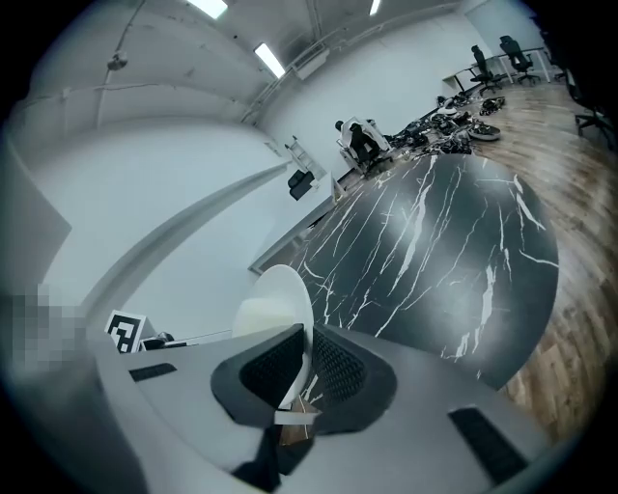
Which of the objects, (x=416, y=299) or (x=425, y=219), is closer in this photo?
(x=416, y=299)

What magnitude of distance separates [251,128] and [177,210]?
11.903ft

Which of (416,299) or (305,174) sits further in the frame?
(305,174)

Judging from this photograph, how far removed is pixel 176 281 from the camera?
0.787 meters

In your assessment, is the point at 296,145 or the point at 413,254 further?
the point at 296,145

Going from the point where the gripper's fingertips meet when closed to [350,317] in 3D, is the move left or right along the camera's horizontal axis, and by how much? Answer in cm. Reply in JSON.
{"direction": "right", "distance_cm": 8.4}

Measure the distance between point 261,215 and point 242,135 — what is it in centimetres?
215.8

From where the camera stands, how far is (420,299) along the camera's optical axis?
182mm

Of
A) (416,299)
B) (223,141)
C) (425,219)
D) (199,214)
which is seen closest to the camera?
(416,299)

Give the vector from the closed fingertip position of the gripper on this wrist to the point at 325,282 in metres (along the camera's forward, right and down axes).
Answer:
(0.282, 0.051, 0.033)

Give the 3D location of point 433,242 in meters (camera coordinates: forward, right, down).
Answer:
(0.219, 0.226, -0.015)

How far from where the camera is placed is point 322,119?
311.4 cm

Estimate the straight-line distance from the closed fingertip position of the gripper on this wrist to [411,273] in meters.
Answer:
0.216

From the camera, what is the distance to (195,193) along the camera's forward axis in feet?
3.482

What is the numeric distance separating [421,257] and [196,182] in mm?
1698

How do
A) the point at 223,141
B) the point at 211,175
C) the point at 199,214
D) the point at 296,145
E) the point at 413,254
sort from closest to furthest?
1. the point at 413,254
2. the point at 199,214
3. the point at 211,175
4. the point at 223,141
5. the point at 296,145

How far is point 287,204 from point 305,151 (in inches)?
90.93

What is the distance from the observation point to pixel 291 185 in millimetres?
2318

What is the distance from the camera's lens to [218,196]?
1389mm

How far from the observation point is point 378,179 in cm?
56.1

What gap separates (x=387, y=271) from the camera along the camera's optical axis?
262mm

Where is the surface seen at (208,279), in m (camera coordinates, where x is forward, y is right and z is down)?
(0.979, -0.782, 0.221)

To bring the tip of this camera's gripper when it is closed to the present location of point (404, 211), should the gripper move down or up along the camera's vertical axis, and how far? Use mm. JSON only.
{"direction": "up", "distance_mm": 152}

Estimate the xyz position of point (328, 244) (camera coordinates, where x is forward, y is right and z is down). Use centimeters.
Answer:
(51.4, 6.8, -2.1)

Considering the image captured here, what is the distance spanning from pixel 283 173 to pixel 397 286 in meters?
3.661

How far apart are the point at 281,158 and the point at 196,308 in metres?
3.652

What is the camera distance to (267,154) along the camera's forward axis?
9.132 ft
